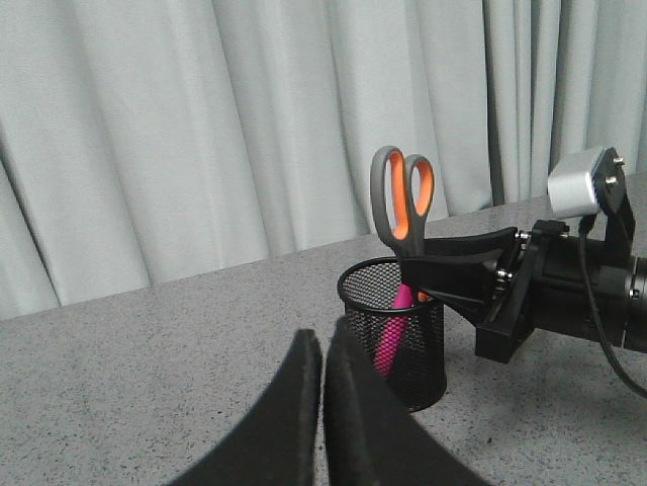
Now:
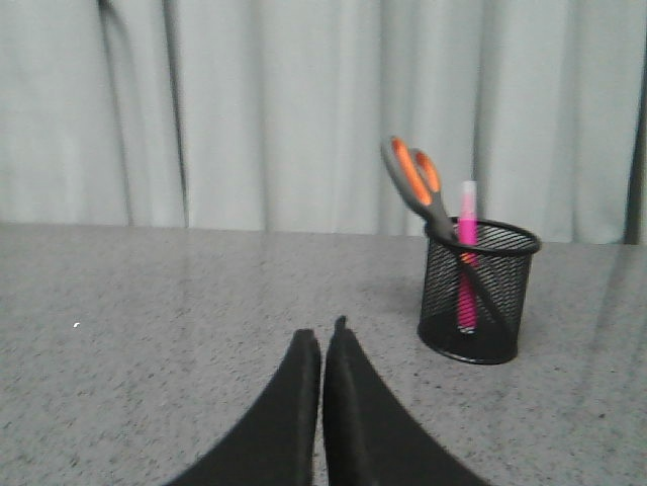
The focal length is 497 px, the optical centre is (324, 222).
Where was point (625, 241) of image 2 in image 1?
[493, 202]
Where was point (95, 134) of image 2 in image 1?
out of view
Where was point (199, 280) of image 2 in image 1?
[83, 383]
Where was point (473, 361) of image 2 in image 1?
hidden
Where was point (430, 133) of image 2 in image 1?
[295, 149]
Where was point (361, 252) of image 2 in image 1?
[253, 288]
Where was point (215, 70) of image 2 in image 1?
[42, 137]
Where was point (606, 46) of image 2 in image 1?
[443, 25]
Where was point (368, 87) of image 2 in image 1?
[220, 119]
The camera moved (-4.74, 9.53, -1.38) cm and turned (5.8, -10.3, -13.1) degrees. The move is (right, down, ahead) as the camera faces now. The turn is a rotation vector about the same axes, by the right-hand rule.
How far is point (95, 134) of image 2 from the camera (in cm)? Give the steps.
Same point in image 1: out of view, so can't triangulate
Depth ~ 61.6 cm
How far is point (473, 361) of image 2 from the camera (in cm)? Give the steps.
Same point in image 1: hidden, so can't triangulate
Depth ~ 39.4 cm
